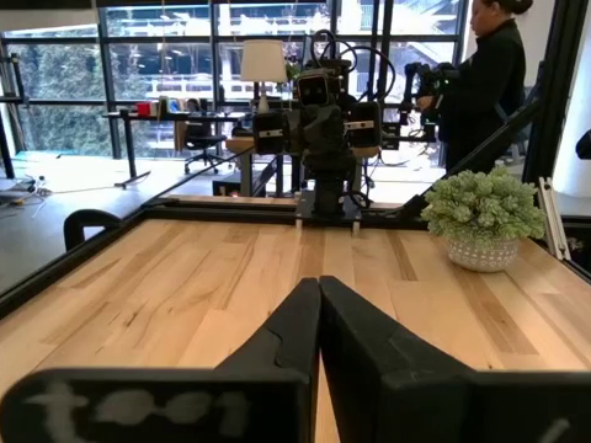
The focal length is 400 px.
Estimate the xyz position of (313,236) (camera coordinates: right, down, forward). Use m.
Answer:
(0.031, 0.027, 0.711)

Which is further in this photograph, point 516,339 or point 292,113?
point 292,113

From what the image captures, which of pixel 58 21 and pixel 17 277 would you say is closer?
pixel 17 277

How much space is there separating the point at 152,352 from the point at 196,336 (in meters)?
0.048

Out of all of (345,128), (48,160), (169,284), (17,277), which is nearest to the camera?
(169,284)

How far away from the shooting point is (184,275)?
0.558m

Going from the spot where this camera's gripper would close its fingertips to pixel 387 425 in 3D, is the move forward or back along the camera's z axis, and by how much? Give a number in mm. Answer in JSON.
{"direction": "back", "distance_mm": 51}

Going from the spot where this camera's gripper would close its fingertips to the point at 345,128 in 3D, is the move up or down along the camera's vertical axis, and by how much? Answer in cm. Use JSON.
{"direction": "up", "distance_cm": 15.5}

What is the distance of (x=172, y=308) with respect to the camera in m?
0.474

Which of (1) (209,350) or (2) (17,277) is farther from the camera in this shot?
(2) (17,277)

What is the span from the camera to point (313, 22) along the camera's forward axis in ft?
11.919

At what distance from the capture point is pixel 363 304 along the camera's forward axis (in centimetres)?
8.6

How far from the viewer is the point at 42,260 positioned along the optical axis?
2532 millimetres

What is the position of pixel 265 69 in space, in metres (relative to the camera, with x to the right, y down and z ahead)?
(-0.151, -0.751, 1.971)

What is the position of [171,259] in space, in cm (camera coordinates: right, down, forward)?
(-19.1, 5.8, 60.8)

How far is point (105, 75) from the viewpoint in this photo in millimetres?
3903

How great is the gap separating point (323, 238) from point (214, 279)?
23.1 cm

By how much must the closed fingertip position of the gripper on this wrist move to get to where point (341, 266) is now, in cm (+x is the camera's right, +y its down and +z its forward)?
(6.1, 4.6, 48.4)

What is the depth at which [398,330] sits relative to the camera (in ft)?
0.243

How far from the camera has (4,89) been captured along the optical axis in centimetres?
364.6

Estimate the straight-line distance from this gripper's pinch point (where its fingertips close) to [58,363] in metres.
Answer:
0.370

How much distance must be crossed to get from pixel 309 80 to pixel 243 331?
14.41 inches

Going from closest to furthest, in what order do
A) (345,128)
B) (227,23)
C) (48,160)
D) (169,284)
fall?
(169,284) < (345,128) < (227,23) < (48,160)

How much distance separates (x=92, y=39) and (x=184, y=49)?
93.0cm

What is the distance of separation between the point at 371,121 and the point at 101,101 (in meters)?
4.150

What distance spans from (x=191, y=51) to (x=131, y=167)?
49.76 inches

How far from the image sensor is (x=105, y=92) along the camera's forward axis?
3962mm
